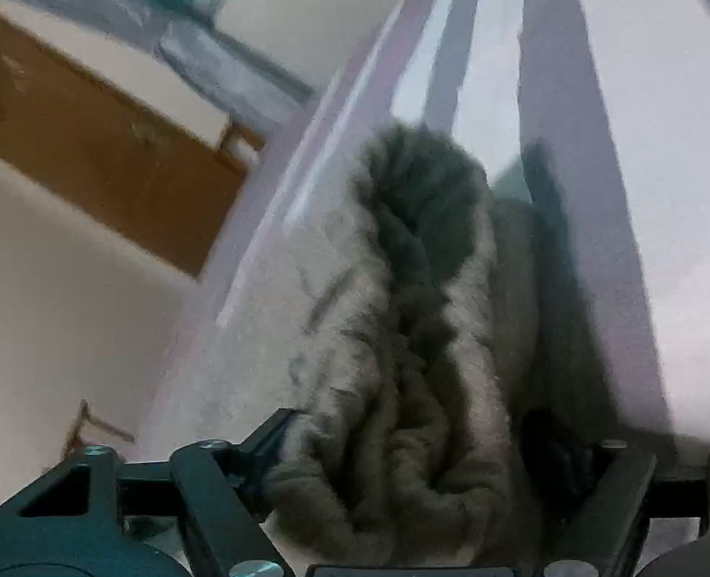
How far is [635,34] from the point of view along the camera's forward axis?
0.561 ft

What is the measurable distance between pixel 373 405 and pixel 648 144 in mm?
113

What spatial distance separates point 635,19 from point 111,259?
99.13 inches

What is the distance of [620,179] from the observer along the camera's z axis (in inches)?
5.80

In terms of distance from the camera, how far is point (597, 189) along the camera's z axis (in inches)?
6.10

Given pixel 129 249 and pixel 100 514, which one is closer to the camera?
pixel 100 514

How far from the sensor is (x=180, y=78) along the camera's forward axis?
1.680 metres

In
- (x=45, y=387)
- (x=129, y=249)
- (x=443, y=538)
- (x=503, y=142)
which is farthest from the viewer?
(x=129, y=249)

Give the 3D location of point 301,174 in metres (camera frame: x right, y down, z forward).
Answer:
(-0.070, -0.147, 0.685)

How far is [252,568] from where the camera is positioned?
0.060 m

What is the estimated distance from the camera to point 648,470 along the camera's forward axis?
76 mm

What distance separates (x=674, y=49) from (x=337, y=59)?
1548 millimetres

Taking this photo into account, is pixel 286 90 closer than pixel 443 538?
No

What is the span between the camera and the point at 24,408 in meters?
1.843

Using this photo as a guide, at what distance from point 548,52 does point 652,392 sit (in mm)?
187

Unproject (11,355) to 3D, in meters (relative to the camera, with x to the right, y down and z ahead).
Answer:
(-1.445, 0.272, 1.898)

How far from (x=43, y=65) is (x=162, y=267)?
3.609ft

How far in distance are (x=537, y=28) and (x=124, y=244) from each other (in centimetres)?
241.9

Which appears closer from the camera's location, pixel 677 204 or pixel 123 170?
pixel 677 204

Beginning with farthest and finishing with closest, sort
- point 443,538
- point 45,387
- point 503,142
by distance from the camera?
point 45,387 → point 503,142 → point 443,538

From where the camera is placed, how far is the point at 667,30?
0.505 ft

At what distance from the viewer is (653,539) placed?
3.21 inches

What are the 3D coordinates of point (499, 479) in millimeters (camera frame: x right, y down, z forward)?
(31, 42, 109)
